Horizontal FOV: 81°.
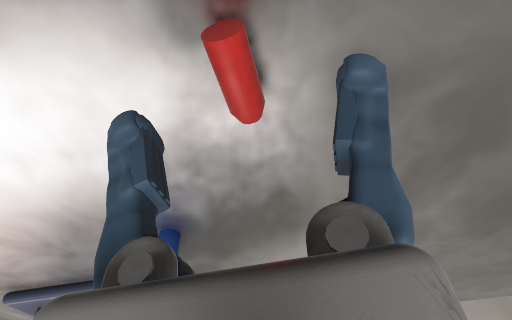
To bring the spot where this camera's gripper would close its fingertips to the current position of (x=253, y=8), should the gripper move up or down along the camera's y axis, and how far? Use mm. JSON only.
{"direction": "up", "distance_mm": 40}

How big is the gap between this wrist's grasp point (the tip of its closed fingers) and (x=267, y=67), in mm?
33

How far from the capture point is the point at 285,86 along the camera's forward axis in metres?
0.151

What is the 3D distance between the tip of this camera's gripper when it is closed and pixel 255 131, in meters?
0.051

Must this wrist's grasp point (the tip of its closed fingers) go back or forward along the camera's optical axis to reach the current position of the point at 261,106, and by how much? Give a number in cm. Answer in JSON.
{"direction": "forward", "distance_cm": 2.0}

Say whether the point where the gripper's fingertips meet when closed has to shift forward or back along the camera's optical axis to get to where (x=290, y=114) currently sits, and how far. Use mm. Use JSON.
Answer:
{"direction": "forward", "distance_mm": 43}

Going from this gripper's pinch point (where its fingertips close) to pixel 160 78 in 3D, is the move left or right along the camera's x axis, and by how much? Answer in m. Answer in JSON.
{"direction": "left", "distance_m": 0.040}

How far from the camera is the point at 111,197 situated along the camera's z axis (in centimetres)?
9.4

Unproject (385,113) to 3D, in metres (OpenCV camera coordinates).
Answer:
(0.038, -0.014, 0.090)

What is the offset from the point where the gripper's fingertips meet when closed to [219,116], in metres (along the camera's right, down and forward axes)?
(-0.014, -0.002, 0.042)

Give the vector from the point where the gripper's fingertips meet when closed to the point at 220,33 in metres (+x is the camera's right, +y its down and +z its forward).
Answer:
(-0.008, -0.028, -0.003)

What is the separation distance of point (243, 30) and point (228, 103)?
3.3 cm

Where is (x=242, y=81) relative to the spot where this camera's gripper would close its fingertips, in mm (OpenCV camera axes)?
(0, -11, 7)

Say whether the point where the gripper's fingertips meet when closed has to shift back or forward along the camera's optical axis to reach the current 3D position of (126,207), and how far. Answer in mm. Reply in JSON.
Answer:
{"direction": "back", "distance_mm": 31}

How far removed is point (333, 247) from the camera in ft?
0.208

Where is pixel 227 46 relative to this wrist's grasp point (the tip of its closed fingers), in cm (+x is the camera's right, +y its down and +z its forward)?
(-0.6, -2.2, -0.5)

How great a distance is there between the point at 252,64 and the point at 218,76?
0.050 ft

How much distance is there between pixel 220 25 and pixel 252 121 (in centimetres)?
4.5

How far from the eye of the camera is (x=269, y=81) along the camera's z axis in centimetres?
14.8

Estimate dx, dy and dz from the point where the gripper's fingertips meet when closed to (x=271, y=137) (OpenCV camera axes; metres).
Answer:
(0.014, 0.009, 0.055)
